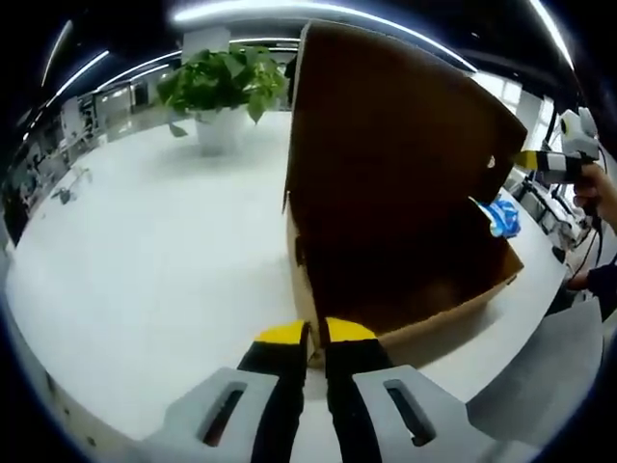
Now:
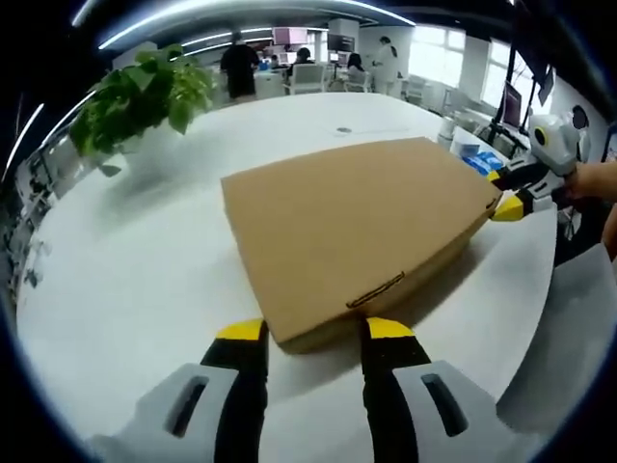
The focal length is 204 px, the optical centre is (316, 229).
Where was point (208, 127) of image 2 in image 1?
[271, 125]
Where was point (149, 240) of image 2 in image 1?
[205, 196]
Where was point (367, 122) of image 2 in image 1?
hidden
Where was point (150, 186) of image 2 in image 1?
[212, 157]
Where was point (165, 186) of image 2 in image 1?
[226, 161]
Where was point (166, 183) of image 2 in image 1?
[227, 159]
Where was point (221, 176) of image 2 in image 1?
[277, 166]
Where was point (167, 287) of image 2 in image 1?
[214, 231]
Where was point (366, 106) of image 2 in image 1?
hidden
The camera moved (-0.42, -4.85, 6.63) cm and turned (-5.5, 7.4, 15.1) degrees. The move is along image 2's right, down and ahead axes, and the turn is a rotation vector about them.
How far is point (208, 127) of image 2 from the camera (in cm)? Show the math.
In image 1: (271, 125)
Lens distortion: too large to triangulate
Estimated depth ≈ 56.4 cm
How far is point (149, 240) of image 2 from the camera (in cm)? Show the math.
In image 1: (205, 196)
Lens distortion: too large to triangulate
Estimated depth ≈ 23.5 cm
